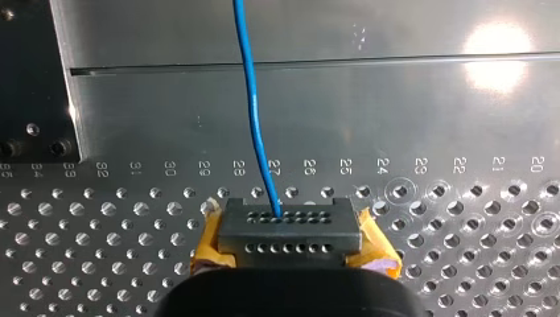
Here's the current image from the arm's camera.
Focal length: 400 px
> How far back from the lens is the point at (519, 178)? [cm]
Around 21.4 cm.
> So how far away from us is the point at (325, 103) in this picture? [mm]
Around 210 mm.
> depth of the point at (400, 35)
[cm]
I'd estimate 19.7 cm.
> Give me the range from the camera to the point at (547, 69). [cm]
19.6 cm or so.
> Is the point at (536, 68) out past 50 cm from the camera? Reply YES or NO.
NO
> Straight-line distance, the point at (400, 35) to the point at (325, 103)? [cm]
Looks like 4.9 cm.
